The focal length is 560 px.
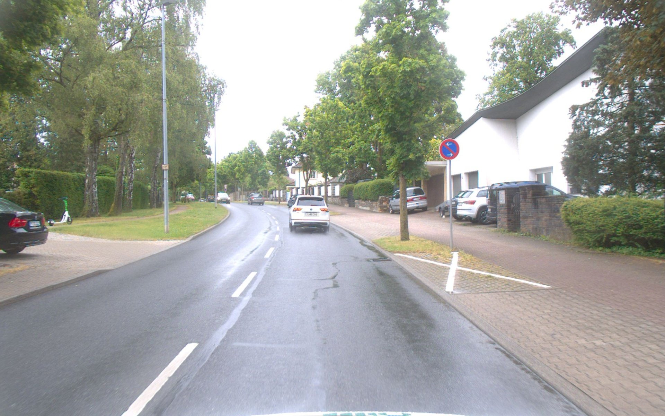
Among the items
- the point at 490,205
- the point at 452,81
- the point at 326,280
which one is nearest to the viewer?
the point at 326,280

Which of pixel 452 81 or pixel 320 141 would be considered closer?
pixel 452 81

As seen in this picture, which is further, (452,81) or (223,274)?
(452,81)

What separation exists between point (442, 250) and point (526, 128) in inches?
710

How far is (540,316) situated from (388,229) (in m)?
17.5

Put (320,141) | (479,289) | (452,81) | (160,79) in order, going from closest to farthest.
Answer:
(479,289) < (452,81) < (160,79) < (320,141)

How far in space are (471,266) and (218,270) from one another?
5441 millimetres

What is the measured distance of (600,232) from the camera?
14.6 meters

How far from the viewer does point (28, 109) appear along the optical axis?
2559 cm

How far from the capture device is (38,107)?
84.6 ft

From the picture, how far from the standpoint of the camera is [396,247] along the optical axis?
54.6ft

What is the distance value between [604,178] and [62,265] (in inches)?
572

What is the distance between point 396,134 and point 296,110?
3714cm

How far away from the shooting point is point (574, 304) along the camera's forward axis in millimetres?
7810

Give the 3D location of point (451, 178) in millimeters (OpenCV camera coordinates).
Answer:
(7587, -1659, 37395)

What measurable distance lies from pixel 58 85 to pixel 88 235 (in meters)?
10.7

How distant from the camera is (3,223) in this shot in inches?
502

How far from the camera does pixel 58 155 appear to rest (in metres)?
53.4

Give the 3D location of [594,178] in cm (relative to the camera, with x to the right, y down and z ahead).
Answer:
(761, -75, 1656)

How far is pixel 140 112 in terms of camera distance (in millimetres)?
24457

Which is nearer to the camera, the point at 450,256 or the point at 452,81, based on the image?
the point at 450,256

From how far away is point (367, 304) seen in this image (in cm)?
836

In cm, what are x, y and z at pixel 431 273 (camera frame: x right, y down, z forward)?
(190, 133, 1138)
